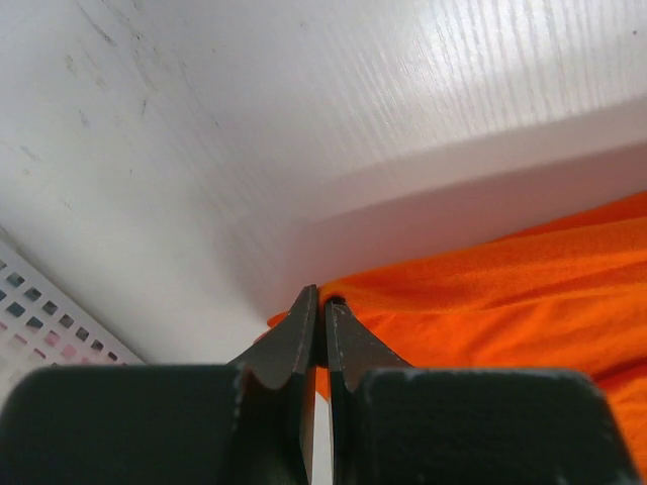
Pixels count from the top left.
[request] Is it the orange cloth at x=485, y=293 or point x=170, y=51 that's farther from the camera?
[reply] orange cloth at x=485, y=293
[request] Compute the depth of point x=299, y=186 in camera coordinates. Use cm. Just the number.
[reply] 17.5
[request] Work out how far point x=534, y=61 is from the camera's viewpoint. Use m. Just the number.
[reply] 0.139
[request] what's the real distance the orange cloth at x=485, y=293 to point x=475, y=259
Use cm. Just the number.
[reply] 1.8
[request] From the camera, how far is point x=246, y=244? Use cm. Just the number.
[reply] 19.5
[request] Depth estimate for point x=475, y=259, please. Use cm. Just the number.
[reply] 16.6
